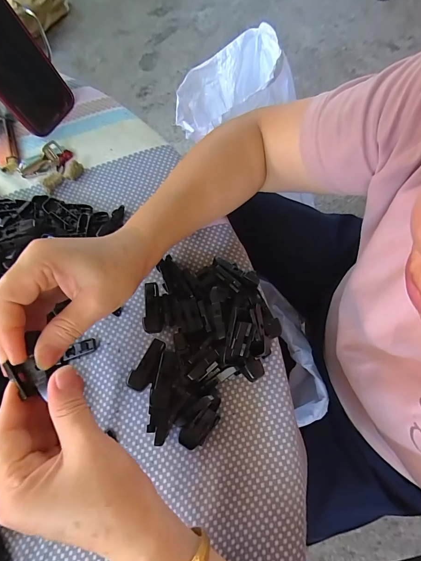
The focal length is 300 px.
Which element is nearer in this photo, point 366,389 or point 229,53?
point 366,389

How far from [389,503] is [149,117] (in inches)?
67.22

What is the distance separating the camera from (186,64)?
1.696 m

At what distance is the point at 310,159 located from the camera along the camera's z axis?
0.282 metres

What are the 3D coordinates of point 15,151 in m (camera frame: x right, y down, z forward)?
(-0.239, -0.156, 0.378)

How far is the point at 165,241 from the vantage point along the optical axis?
0.246 meters

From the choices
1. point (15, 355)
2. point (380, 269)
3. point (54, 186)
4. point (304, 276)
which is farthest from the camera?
point (304, 276)

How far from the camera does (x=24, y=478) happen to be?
151 millimetres

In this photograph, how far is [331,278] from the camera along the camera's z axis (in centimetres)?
59.9

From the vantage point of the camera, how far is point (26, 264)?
18.1 cm

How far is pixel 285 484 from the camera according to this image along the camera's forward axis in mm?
229

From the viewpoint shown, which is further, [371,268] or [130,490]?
[371,268]

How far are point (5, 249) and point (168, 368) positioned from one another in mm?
192

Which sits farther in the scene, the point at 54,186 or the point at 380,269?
the point at 54,186

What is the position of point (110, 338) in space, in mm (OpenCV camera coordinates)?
(-96, 56, 283)

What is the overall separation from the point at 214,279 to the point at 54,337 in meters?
0.145

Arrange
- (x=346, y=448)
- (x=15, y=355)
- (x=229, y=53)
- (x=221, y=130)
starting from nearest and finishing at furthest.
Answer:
(x=15, y=355) → (x=221, y=130) → (x=346, y=448) → (x=229, y=53)

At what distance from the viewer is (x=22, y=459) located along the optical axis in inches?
6.21

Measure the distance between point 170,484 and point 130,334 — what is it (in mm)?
134

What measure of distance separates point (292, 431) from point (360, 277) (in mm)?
161

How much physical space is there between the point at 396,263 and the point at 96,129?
14.86 inches

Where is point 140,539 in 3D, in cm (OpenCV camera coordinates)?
(-3.7, 13.8, 15.1)

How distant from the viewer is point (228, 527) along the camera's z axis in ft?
0.719
